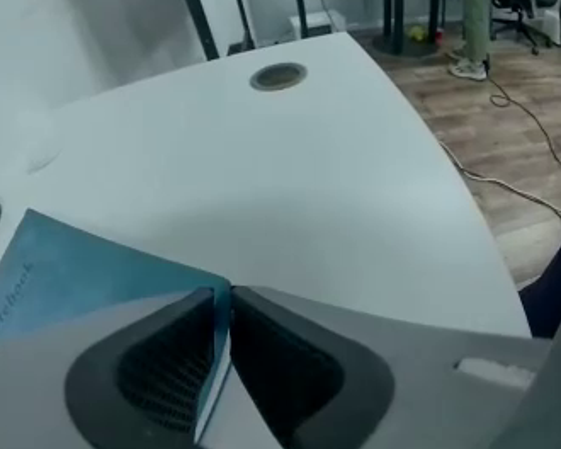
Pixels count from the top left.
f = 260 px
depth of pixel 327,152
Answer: About 19.2 cm
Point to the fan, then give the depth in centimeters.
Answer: Fan not visible
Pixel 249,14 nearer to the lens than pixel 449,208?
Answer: No
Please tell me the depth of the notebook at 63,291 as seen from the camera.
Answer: About 12.9 cm
